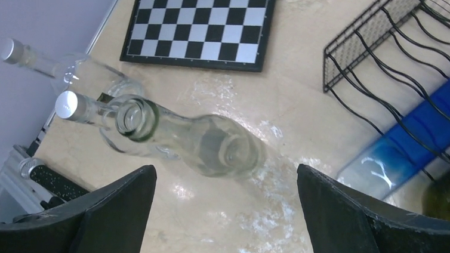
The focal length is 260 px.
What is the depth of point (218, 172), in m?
0.32
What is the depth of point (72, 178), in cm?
57.8
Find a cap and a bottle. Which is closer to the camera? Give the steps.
Cap: at (12, 54), depth ≈ 33.1 cm
Bottle: at (77, 71), depth ≈ 40.2 cm
Depths: 33.1 < 40.2
Answer: cap
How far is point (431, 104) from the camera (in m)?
0.31
